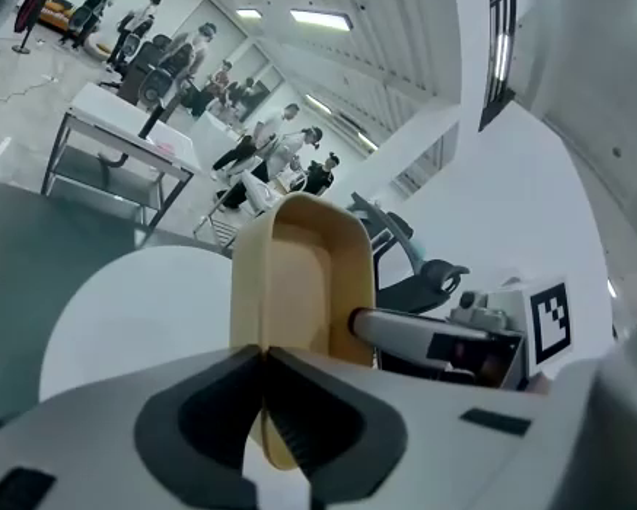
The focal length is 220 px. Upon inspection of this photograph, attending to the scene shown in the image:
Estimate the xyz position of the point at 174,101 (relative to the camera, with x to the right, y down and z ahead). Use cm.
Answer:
(-176.0, -202.6, 205.8)

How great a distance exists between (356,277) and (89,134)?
1087 millimetres

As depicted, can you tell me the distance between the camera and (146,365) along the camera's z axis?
17.8 cm

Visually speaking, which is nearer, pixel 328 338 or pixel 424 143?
pixel 328 338

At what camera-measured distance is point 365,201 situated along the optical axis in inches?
57.65

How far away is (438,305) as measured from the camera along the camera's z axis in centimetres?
86.8

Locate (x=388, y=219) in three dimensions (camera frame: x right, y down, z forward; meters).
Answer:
(0.455, -0.225, 1.439)

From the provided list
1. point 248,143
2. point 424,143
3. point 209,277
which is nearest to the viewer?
point 209,277

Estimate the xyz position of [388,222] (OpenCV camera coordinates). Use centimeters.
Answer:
(45.0, -20.5, 142.5)

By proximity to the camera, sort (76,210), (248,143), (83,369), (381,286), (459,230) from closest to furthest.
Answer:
1. (83,369)
2. (76,210)
3. (381,286)
4. (459,230)
5. (248,143)

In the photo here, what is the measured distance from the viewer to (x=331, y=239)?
176 mm

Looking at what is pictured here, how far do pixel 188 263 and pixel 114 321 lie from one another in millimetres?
163

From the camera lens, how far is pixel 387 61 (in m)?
2.291

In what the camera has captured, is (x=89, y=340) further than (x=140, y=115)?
No

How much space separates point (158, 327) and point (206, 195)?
262.5cm

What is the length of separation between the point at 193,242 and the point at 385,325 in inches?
56.65

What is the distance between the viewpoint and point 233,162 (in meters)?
2.971

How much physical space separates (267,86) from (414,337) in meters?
6.151

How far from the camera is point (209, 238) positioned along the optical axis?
1940 mm

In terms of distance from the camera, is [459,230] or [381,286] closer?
[381,286]

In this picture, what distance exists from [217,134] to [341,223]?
12.067 ft

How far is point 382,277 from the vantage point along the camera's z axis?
4.591ft

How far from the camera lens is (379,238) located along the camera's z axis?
141.7cm
